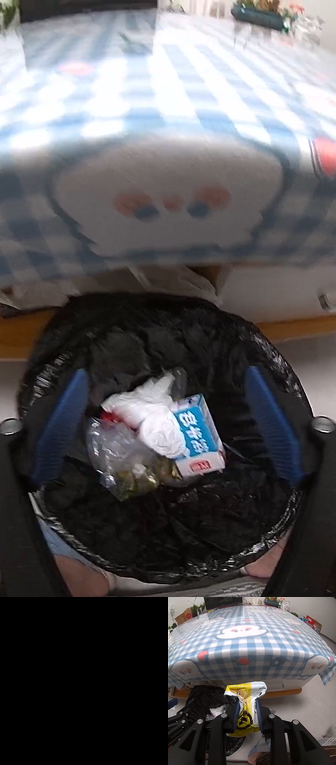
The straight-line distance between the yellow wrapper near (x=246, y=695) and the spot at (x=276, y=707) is 47.9 cm.
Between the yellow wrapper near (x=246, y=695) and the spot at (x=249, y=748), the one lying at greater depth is the spot at (x=249, y=748).
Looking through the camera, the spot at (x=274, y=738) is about 4.6 cm away.
